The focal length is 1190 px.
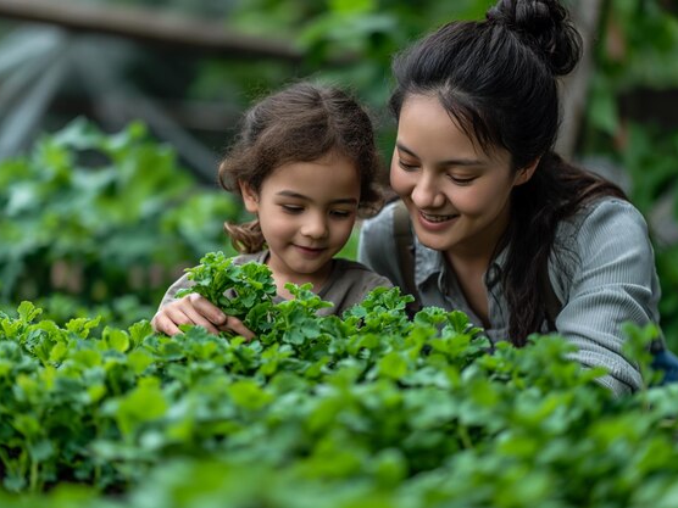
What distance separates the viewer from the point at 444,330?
70.1 inches

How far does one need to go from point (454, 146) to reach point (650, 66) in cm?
502

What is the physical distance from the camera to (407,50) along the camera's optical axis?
270cm

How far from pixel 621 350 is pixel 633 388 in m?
0.08

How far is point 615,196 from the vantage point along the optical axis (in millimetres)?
2730

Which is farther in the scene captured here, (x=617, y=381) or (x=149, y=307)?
(x=149, y=307)

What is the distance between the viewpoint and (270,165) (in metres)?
2.53

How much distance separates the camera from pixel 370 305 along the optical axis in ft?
6.39

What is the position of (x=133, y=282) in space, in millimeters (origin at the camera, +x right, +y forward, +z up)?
(-781, 4532, -107)

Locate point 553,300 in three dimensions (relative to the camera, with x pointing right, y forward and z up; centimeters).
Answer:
(48, 264, -10)

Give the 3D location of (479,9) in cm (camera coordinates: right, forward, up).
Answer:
(50, 423, 87)

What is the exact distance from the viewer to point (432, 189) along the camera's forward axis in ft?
7.79

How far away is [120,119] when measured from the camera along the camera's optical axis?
8603 millimetres

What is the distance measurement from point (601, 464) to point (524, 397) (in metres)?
0.20

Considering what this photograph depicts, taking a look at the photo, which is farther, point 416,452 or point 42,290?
point 42,290

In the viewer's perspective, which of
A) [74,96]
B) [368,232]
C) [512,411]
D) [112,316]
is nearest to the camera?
[512,411]

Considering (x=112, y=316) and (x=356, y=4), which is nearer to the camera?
(x=112, y=316)

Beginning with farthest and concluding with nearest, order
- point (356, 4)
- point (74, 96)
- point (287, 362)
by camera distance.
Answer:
point (74, 96), point (356, 4), point (287, 362)

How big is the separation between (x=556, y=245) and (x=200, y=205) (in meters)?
2.42

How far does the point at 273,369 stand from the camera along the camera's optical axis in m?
1.63

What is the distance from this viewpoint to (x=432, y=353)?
5.49 ft

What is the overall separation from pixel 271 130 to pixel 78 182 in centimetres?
220

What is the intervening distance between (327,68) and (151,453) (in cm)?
518
